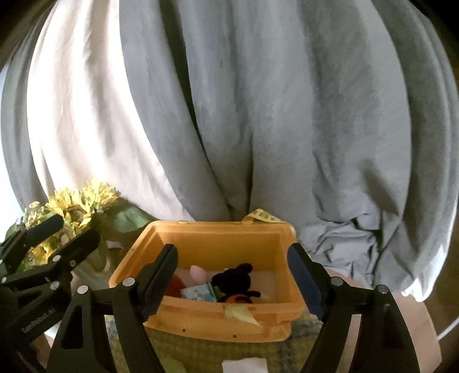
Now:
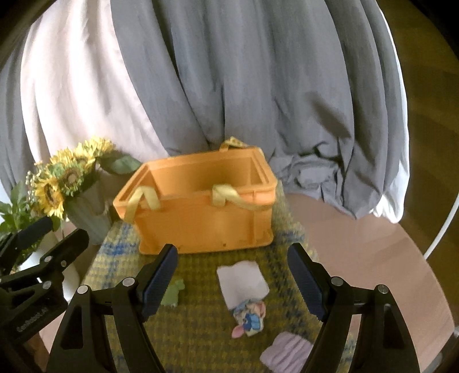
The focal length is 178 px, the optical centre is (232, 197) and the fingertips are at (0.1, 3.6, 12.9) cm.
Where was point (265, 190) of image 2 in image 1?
[289, 312]
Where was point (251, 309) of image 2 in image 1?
out of view
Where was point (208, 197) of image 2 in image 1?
[221, 314]
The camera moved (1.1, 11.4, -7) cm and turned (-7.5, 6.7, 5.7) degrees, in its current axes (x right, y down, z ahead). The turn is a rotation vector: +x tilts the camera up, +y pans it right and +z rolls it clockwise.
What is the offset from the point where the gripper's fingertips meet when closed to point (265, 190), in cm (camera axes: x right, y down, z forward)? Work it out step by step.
Match in image 1: (289, 312)
Lens distortion: too large to triangulate
Depth ≈ 26.7 cm
Right of the camera = (x − centre x) × depth ÷ focal length = (265 − 232) × 26.7 ÷ 178 = 5.0 cm
Down from the camera = (y − centre y) × depth ÷ focal length = (190 − 197) × 26.7 ÷ 178 = -1.1 cm
From the fingertips = (right, down, depth) − fingertips = (5.0, -1.1, 26.7) − (0.1, 3.6, 12.9) = (4.9, -4.7, 13.8) cm
Is that point where the fingertips would close? no
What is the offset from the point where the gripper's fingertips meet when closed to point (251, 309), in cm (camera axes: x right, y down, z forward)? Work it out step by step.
Match in image 1: out of view, so can't triangulate
Depth ≈ 20.6 cm
Right of the camera ≈ 2.6 cm
Down from the camera ≈ 15.2 cm
From the fingertips = (right, down, depth) − fingertips = (2.6, 15.2, 20.6) − (0.1, 3.6, 12.9) = (2.5, 11.6, 7.7) cm
Is that point where the fingertips would close? no
